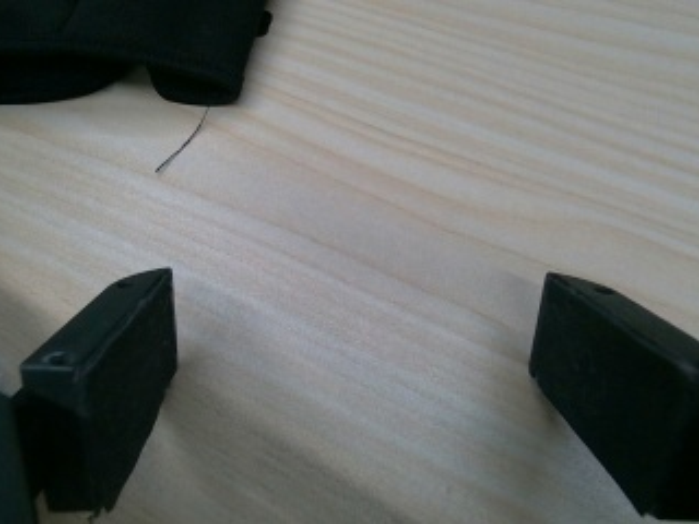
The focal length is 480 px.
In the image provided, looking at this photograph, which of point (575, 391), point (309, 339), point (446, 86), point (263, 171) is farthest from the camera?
point (446, 86)

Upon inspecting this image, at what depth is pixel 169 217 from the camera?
0.396 feet

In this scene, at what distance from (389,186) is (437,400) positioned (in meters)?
0.058

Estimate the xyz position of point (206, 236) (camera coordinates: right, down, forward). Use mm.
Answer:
(-37, -6, 119)

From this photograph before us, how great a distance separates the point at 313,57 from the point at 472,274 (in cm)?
8.8

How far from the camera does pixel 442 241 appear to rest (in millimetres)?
124

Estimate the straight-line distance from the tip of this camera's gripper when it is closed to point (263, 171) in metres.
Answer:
0.044

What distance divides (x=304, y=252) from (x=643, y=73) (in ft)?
0.415

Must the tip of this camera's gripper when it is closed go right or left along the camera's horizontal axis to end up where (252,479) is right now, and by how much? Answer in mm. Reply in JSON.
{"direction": "left", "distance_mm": 18}

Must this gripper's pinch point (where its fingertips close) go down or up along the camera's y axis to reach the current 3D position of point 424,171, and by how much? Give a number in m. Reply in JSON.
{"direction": "up", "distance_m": 0.034}

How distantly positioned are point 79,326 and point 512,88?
5.53 inches

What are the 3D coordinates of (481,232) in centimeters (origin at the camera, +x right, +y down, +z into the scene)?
(3.4, -0.8, 12.6)

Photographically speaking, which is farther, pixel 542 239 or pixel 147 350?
pixel 542 239

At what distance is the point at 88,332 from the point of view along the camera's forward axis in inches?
2.45

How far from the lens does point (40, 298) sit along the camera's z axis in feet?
0.353

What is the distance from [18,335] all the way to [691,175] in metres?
0.180

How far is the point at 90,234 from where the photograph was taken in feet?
0.382

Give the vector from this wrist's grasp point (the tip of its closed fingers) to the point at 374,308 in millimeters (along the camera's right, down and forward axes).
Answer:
(7, 3, 1)

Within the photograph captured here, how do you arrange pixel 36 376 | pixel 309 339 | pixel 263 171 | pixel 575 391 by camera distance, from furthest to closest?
pixel 263 171 → pixel 309 339 → pixel 575 391 → pixel 36 376

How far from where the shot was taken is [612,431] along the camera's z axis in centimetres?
7.6

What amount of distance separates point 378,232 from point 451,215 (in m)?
0.020

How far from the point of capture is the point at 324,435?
0.099 metres

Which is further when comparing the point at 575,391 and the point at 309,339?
the point at 309,339

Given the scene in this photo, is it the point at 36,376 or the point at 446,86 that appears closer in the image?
the point at 36,376

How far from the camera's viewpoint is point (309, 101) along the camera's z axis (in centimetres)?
14.4

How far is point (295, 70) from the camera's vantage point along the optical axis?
0.150 m

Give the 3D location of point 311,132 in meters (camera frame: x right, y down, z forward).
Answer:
(-0.011, -0.038, 0.138)
